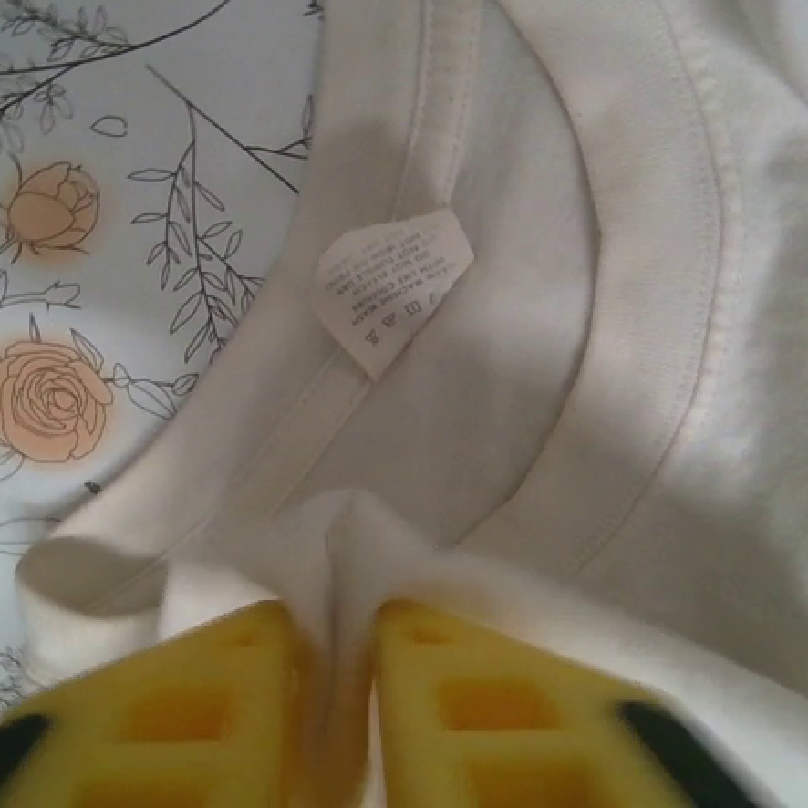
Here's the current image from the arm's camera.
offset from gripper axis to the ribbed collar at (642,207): Right 56 millimetres; up 43 millimetres.
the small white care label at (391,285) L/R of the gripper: Right.
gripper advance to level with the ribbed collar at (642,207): 57 millimetres.
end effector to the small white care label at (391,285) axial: 63 millimetres.
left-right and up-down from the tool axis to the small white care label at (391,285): Right 12 millimetres; up 26 millimetres.
